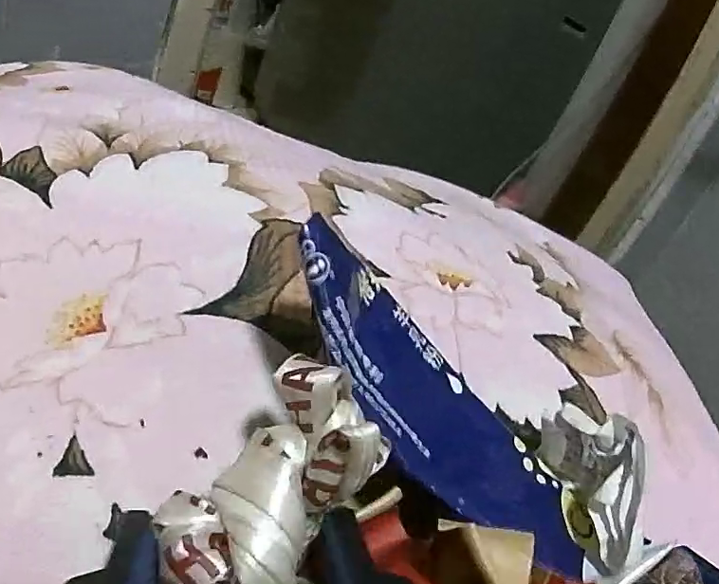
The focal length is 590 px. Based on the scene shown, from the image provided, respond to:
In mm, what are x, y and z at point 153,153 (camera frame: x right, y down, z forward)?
(-67, -49, 185)

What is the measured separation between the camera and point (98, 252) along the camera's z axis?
0.157 metres

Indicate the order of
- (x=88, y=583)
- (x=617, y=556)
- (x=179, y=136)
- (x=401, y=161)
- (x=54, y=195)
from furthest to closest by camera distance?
(x=401, y=161), (x=179, y=136), (x=54, y=195), (x=617, y=556), (x=88, y=583)

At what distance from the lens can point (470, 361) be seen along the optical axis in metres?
0.188

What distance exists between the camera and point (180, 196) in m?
0.177

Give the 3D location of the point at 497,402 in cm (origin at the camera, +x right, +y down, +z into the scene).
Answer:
(4.6, 3.4, 18.4)

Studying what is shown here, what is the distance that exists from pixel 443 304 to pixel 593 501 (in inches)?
3.16

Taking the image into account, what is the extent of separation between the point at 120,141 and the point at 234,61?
1.389m

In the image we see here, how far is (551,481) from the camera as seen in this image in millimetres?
159

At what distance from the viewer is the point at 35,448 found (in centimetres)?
11.6

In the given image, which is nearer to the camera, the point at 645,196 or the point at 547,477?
the point at 547,477

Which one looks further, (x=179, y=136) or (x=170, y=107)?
(x=170, y=107)

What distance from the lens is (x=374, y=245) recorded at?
196mm

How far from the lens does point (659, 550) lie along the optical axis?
0.143 metres

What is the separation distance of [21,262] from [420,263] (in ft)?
0.422

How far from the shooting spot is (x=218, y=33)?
4.467ft

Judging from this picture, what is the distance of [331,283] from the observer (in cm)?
13.5

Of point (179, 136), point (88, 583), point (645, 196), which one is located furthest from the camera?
point (645, 196)

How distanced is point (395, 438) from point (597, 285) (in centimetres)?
19.6

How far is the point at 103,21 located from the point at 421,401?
1.673 feet

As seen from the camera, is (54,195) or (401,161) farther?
(401,161)

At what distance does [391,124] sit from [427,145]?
0.098 metres

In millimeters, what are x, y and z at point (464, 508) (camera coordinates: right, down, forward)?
(25, 48, 125)
